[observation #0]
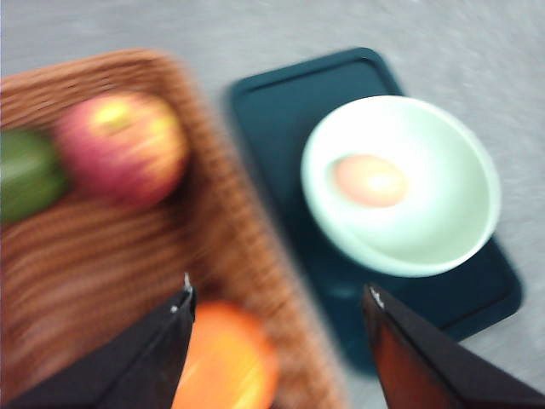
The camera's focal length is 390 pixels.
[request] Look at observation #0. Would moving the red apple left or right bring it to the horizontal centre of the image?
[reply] right
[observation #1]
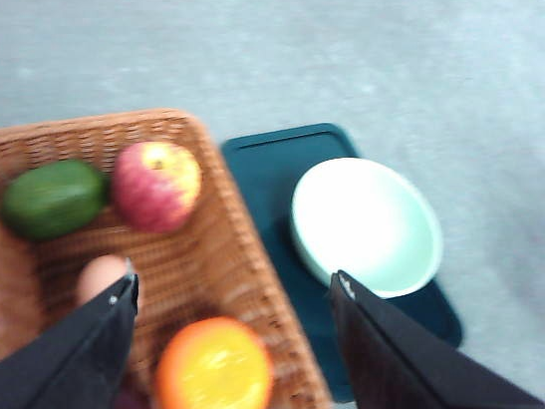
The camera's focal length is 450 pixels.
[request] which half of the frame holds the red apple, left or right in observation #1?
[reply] left
